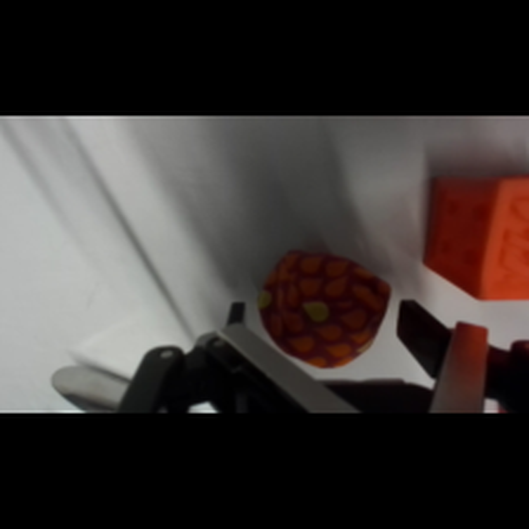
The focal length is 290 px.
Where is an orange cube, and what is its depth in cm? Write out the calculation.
Location: (478, 237)
Opposite edges: (477, 180), (477, 298)
Apparent size = 298 − 180 = 118 px
True size ≈ 5.7 cm
Distance from the camera = focal length × true size ÷ apparent size = 290 × 5.7 ÷ 118 = 14.0 cm
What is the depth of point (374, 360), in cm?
20.3
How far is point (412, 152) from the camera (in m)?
0.161
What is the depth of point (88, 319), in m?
0.198
